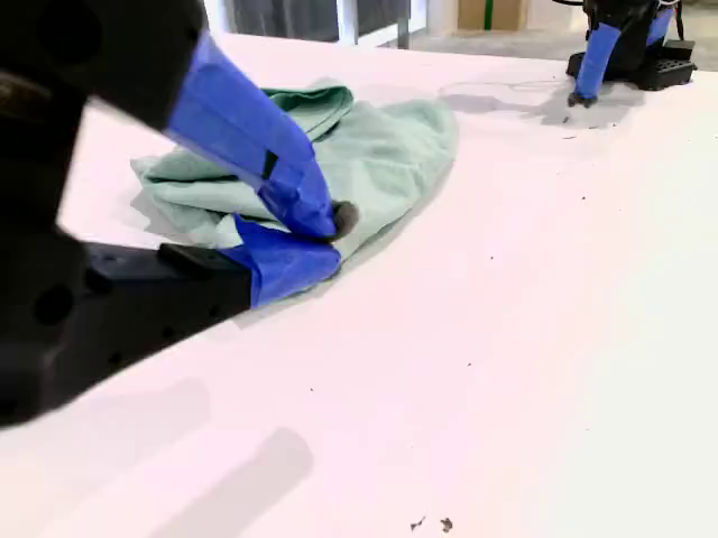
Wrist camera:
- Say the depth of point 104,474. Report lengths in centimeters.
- Close to 13.1 centimeters.
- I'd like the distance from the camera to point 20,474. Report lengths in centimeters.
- Estimated at 13.1 centimeters.
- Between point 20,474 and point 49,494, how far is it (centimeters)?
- About 1.3 centimeters.
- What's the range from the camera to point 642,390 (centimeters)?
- Depth: 15.4 centimeters.
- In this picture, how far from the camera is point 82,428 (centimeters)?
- Roughly 14.4 centimeters from the viewpoint.
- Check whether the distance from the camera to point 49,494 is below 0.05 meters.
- No.
